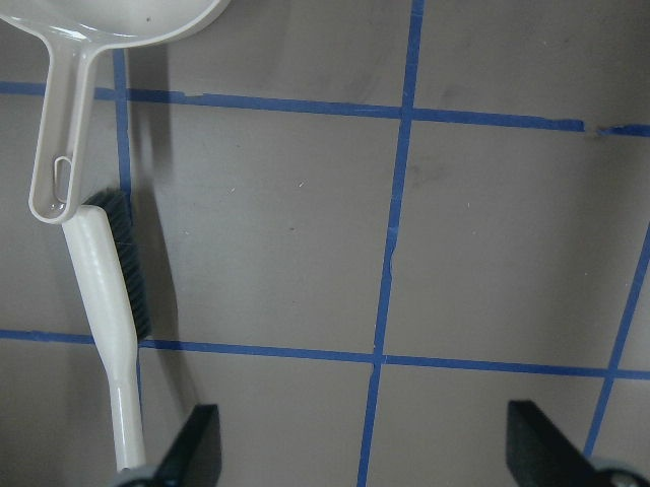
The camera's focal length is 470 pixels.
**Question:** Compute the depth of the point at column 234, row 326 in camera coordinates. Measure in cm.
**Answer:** roughly 46.4 cm

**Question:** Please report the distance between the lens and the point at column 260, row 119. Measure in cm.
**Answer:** roughly 40.4 cm

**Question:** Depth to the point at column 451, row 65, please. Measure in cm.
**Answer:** roughly 38.9 cm

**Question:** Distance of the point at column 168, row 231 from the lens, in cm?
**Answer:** roughly 43.5 cm

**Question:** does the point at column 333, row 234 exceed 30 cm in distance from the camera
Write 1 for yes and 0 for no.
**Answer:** 1

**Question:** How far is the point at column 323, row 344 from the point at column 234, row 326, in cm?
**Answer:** roughly 9.0 cm

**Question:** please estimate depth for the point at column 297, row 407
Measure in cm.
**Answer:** roughly 49.0 cm

